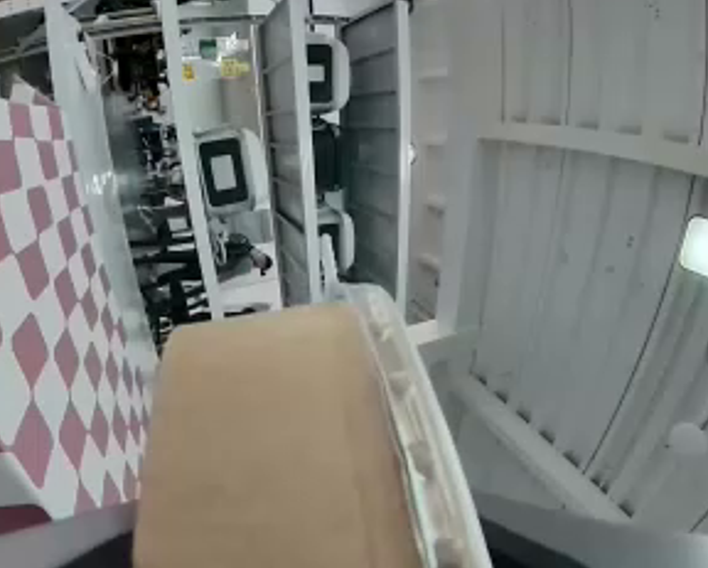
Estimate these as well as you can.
Do you think the spot at pixel (23, 252) or the spot at pixel (578, 409) is closer to the camera? Answer in a sentence. The closer one is the spot at pixel (23, 252).
Of the two, the spot at pixel (357, 50) and the spot at pixel (544, 244), which one is farther back? Answer in a sentence. The spot at pixel (544, 244) is further.
For this image, is the spot at pixel (460, 296) less than 5m away from the camera? yes
At what distance from the camera does the spot at pixel (561, 333) appear? (in metres) Tell me briefly. 2.37m.
Let me know the depth of the spot at pixel (554, 252). (in metres) Answer in a sentence. I'd say 2.33m.
